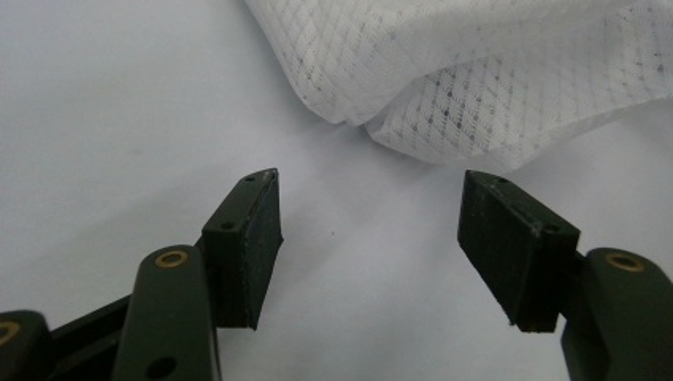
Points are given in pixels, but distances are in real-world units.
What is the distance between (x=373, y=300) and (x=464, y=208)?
5.3 cm

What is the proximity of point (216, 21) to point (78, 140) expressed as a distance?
0.082 meters

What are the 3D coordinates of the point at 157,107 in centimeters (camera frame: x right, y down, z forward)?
(-7.2, -3.4, 13.9)

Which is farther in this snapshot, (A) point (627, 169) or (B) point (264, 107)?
(A) point (627, 169)

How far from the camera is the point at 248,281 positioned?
0.073 meters

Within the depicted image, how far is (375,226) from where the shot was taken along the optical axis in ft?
0.476

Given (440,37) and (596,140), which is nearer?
(440,37)

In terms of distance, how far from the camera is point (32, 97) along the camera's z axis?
12.7 centimetres

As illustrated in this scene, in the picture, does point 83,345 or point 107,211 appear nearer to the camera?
point 83,345

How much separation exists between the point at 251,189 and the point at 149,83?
0.289ft

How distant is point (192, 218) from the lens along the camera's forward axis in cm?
12.6

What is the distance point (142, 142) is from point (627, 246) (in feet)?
0.804

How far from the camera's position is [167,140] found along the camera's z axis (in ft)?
0.442

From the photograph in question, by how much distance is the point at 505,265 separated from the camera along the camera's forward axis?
0.268ft

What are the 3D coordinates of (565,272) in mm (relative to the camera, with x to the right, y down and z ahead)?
(48, 17, 71)

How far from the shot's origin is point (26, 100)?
0.126 m

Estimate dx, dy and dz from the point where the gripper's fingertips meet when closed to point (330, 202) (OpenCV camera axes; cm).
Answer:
(-1.2, 0.3, 3.2)

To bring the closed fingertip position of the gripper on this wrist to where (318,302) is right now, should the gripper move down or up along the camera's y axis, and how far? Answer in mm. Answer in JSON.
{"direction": "down", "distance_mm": 39}

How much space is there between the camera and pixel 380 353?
0.126m

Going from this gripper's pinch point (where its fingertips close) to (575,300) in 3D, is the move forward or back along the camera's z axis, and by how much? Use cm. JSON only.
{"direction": "back", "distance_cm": 4.4}

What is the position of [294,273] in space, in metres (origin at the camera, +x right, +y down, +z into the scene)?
(-0.016, 0.031, 0.128)

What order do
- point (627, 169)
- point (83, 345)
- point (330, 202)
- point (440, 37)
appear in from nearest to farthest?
point (83, 345), point (440, 37), point (330, 202), point (627, 169)

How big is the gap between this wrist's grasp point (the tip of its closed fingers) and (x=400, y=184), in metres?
0.049

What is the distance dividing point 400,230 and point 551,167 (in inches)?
4.19

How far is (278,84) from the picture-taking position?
0.159 m

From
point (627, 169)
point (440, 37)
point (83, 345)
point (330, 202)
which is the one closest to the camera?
point (83, 345)
